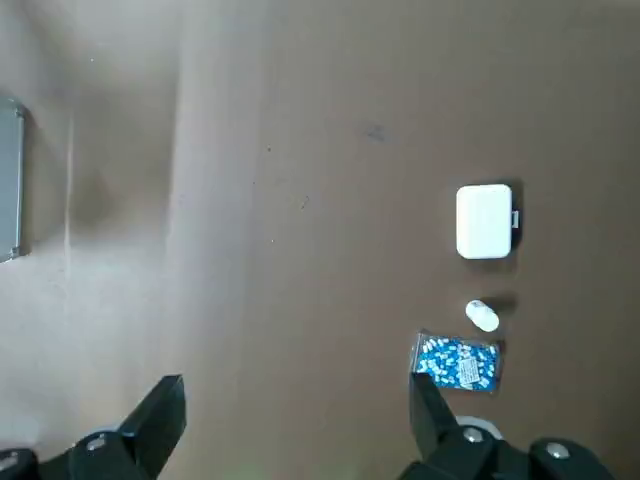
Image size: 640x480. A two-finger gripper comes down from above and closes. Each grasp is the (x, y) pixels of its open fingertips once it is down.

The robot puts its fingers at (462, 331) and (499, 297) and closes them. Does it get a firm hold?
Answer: Yes

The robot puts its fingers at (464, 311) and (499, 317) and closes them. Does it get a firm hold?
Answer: Yes

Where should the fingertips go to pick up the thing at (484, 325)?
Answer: [[469, 326], [492, 302]]

